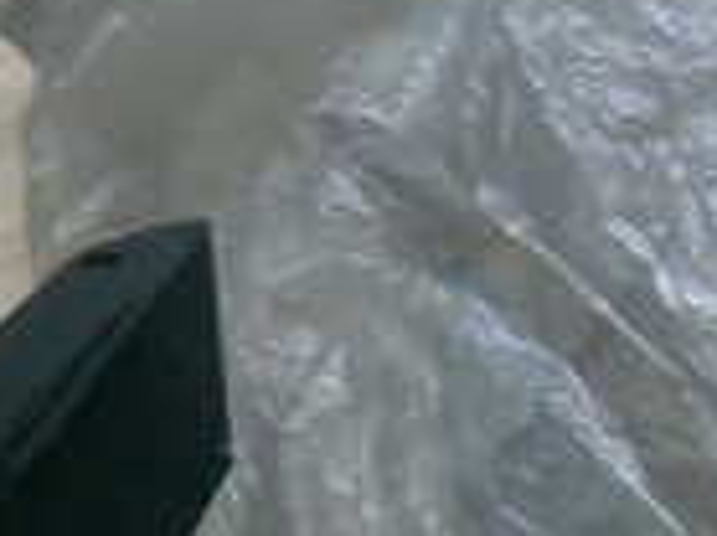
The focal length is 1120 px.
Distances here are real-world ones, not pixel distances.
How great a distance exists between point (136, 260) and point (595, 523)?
73mm

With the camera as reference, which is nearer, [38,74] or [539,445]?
[539,445]

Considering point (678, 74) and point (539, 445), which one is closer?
point (539, 445)

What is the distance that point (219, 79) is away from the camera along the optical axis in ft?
0.595

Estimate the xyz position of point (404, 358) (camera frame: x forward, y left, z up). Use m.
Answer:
(0.154, -0.007, -0.012)

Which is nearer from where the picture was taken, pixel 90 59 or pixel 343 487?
pixel 343 487

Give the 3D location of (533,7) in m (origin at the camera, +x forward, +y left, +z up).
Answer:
(0.187, -0.030, 0.044)

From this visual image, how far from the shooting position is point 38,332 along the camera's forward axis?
8.3 centimetres

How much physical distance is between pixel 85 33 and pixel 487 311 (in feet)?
0.242

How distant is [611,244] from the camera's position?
161 millimetres

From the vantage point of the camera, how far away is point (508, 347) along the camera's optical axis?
15.3 cm

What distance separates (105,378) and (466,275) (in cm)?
8.6

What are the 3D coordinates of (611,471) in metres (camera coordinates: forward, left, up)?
(0.143, -0.033, -0.026)

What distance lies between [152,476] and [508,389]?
0.233ft

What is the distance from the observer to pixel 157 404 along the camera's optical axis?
0.293 feet

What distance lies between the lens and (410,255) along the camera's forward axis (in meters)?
0.162

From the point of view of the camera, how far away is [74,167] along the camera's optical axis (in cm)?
17.4

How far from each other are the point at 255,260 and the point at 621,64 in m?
0.067

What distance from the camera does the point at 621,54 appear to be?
180mm

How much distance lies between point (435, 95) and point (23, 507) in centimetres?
12.0

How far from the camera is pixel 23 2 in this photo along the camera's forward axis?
0.172 metres
